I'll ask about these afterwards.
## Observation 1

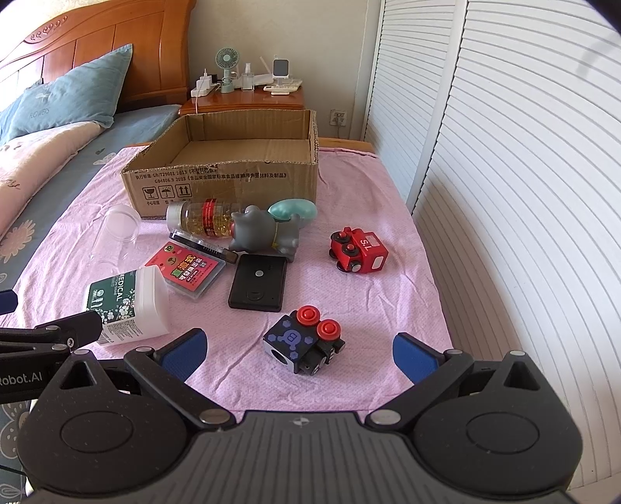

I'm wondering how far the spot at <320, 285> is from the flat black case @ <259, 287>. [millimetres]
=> 62 mm
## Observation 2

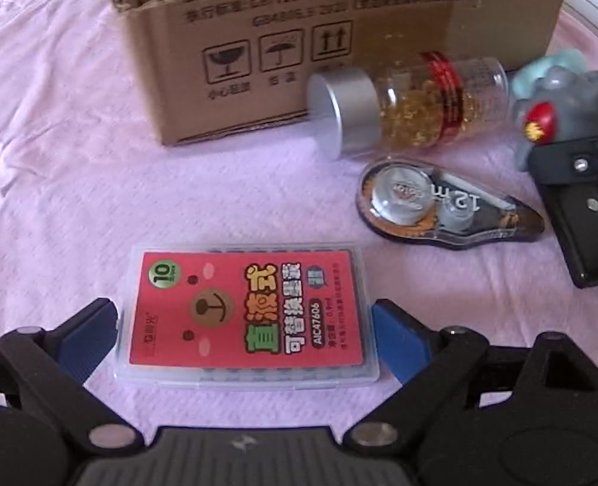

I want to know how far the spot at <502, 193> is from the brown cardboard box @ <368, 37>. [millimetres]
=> 93 mm
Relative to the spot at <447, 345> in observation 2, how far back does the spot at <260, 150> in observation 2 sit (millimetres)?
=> 95 mm
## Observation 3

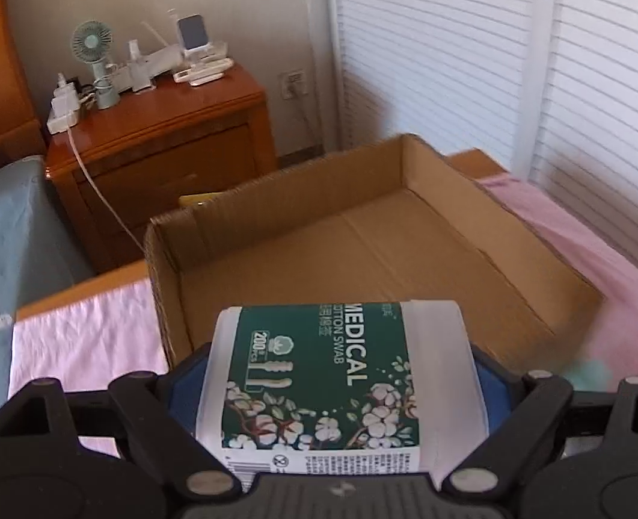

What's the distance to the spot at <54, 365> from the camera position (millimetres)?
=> 336 mm
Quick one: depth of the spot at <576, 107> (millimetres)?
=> 521 mm
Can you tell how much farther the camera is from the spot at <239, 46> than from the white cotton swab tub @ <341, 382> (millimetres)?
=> 1015 mm
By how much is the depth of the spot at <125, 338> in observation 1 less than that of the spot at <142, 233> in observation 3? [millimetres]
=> 694 mm
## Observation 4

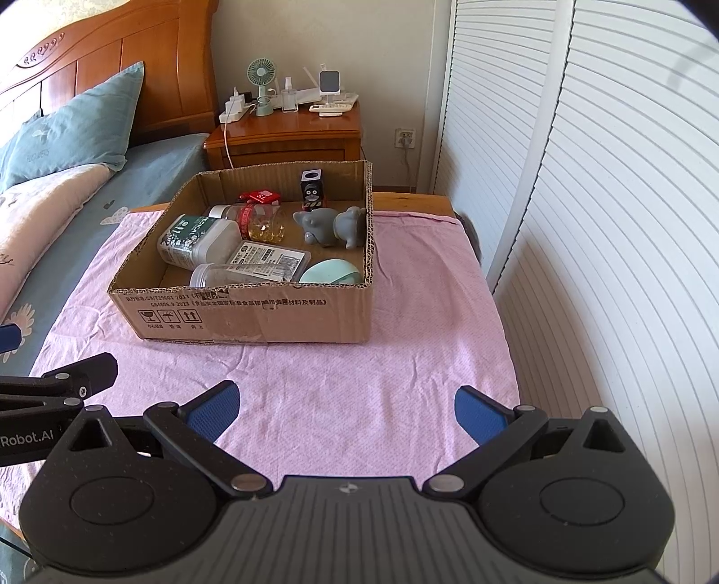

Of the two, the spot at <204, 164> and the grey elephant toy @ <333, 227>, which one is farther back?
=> The spot at <204, 164>
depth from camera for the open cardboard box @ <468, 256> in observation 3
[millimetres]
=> 354 mm
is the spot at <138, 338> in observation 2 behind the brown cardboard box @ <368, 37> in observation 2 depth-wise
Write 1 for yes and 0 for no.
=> 0
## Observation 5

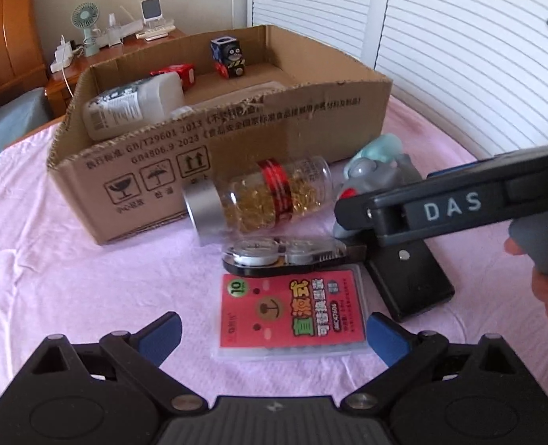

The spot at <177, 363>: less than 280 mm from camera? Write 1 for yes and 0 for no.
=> 1
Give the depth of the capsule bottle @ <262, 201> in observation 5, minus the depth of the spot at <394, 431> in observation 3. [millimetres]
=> 67 mm
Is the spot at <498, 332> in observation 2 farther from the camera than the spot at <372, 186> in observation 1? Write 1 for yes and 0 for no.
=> 0
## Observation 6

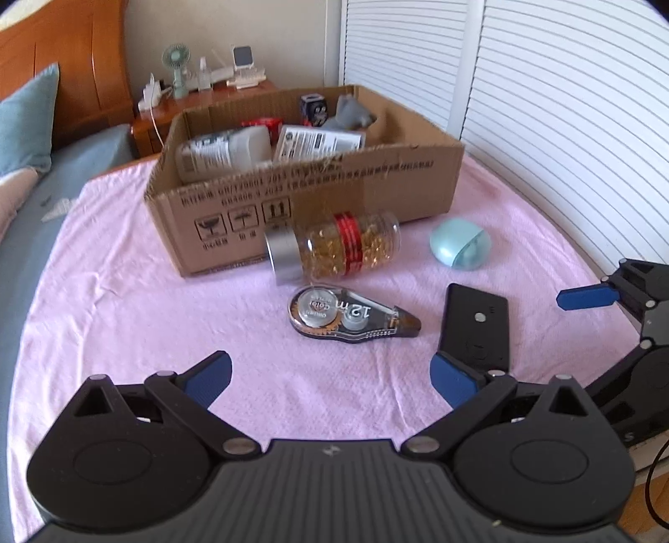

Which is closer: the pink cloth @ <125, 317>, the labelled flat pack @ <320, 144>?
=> The pink cloth
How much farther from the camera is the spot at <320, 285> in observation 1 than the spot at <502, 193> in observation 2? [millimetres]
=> 108 mm
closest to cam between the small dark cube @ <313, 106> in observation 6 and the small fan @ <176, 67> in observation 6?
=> The small dark cube
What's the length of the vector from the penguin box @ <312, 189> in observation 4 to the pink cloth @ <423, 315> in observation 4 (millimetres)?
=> 205 mm
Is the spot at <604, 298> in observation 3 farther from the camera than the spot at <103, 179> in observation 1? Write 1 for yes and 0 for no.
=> 0
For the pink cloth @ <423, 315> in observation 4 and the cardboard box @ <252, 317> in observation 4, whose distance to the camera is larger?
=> The pink cloth
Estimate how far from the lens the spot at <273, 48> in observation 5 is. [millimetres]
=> 356 mm
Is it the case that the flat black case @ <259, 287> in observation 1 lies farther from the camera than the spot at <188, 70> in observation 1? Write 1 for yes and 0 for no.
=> 0
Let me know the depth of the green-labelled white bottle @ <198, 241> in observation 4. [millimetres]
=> 324 mm
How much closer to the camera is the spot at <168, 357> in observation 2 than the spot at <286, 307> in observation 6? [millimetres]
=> 75 mm
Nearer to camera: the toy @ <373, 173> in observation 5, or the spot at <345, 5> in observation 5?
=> The toy @ <373, 173> in observation 5
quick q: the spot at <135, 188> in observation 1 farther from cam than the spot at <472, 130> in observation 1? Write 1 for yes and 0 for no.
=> 0
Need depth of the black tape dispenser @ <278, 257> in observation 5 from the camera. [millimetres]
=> 163 mm
